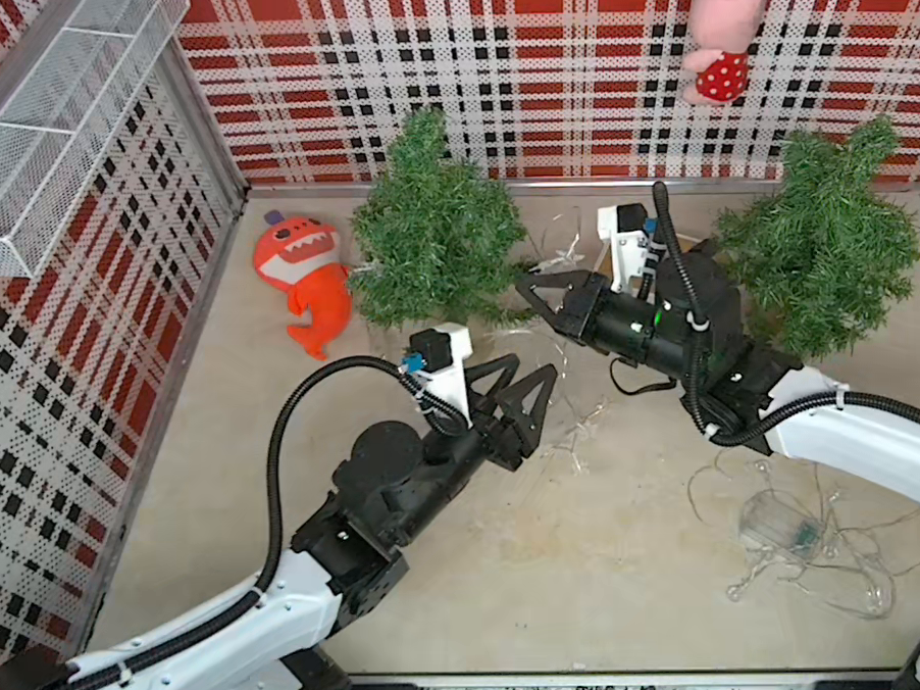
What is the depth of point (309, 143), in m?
1.212
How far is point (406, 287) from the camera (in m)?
0.800
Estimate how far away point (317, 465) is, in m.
0.945
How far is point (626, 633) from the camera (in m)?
0.837
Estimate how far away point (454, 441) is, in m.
0.672
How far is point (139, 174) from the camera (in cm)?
101.9
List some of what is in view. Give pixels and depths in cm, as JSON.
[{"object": "white wire mesh basket", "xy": [6, 212], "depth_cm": 69.5}, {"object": "pink pig plush toy", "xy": [729, 8], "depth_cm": 91.8}]
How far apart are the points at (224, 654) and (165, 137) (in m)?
0.812
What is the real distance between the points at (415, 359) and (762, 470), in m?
0.491
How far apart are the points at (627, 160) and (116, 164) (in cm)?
75.9
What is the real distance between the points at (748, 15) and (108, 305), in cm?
89.1
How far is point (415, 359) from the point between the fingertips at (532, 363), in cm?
14.5
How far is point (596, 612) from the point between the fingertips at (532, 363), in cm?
30.3
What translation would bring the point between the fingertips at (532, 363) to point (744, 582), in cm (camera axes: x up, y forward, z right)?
-25.4, 7.7, 23.3
